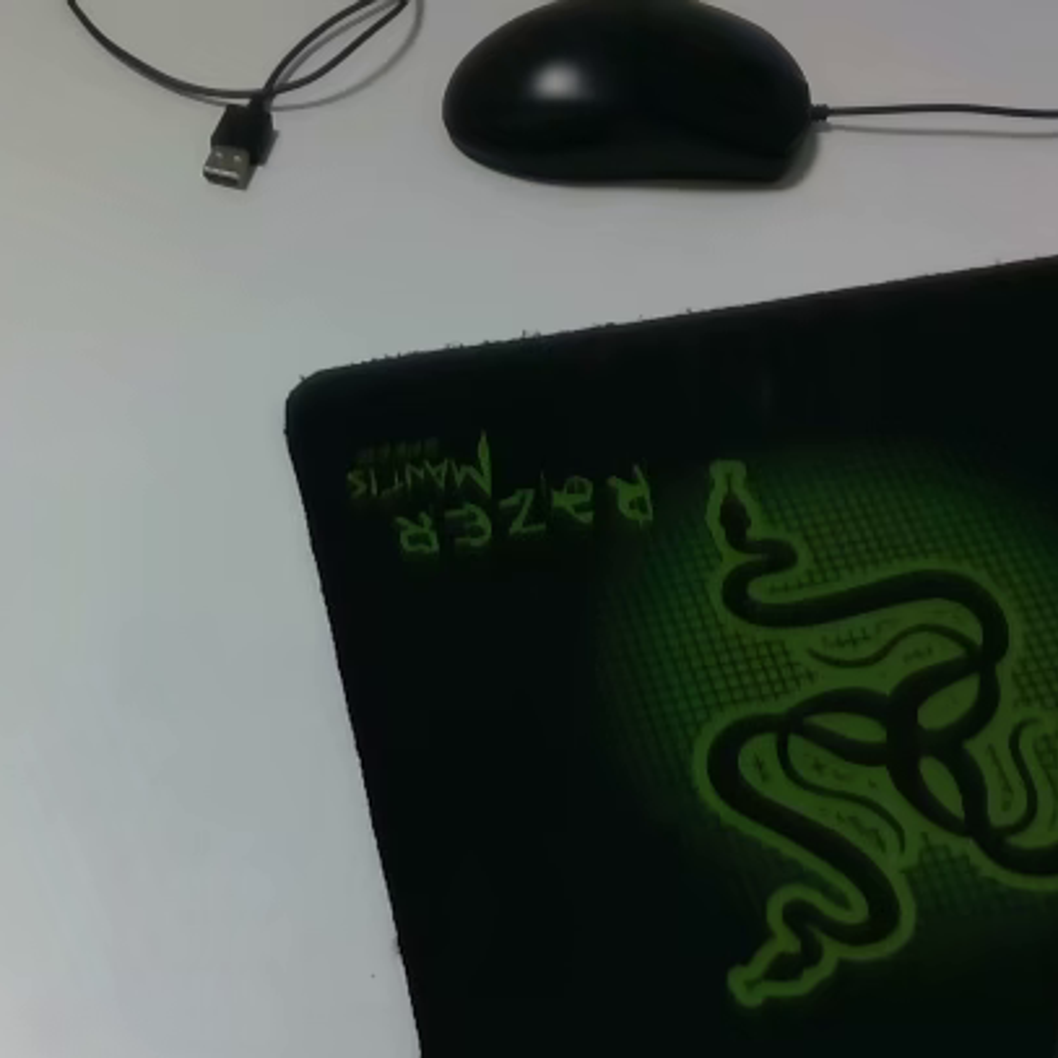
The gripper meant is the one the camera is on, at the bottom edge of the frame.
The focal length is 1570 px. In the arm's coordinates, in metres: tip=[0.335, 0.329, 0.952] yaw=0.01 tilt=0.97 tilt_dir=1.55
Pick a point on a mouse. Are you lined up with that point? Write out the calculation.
Mouse: pixel (630, 89)
Spot straight below the gripper: below the picture
Error right in the picture ≈ 0.087 m
Error up in the picture ≈ 0.345 m
Picture right, in the arm's axes = (cos(yaw), sin(yaw)) = (cos(0.01), sin(0.01)) = (1.000, 0.010)
Picture up, in the arm's axes = (-sin(yaw), cos(yaw)) = (-0.010, 1.000)
Move = error right × picture right + error up × picture up = 0.087 × (1.000, 0.010) + 0.345 × (-0.010, 1.000) = (0.084, 0.346) m
Goal = tip + move = (0.335, 0.329) + (0.084, 0.346) = (0.419, 0.675) m
Distance to move = √(0.084² + 0.346²) = 0.356 m
Lined up (within 0.02 m)? 0.356 ≥ 0.02, so no
